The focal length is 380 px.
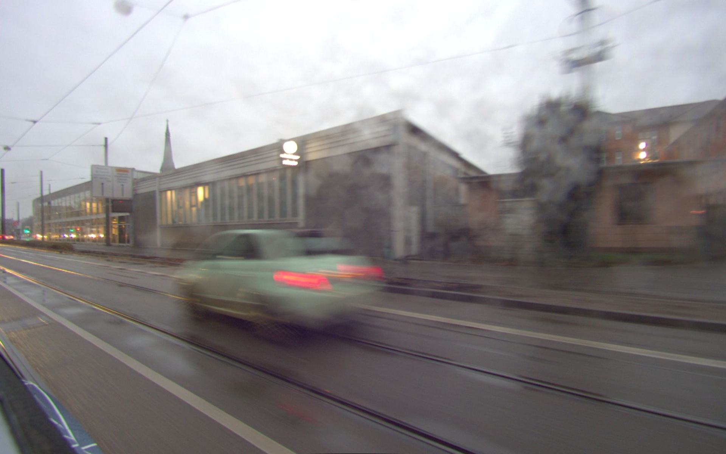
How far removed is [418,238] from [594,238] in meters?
7.02

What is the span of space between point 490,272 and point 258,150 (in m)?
14.7

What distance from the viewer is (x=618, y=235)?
14.7 m

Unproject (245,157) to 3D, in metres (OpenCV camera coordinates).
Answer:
(-6.64, -3.97, 22.44)

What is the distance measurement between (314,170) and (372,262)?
14316 millimetres

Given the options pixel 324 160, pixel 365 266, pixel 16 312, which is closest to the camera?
pixel 365 266

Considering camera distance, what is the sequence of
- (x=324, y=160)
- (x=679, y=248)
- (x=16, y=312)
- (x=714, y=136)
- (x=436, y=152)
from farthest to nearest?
(x=714, y=136), (x=436, y=152), (x=324, y=160), (x=679, y=248), (x=16, y=312)

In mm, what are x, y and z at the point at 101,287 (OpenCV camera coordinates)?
(-7122, 1673, 10512)

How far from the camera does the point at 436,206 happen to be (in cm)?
1914

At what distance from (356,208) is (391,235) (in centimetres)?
316

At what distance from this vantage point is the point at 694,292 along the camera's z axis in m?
7.30

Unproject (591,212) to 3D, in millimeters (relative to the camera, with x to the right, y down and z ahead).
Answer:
(7059, -393, 11390)

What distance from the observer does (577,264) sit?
37.3 feet

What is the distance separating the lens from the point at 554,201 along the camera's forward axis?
12148mm

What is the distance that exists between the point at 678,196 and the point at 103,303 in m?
18.3

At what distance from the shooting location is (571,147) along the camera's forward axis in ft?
38.3

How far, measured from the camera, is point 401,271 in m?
5.02

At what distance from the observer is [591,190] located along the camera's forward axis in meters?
11.5

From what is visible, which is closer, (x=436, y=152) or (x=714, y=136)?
(x=436, y=152)

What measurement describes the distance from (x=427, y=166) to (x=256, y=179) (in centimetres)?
994

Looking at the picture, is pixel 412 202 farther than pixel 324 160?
No

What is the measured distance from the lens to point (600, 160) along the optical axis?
11.9 m
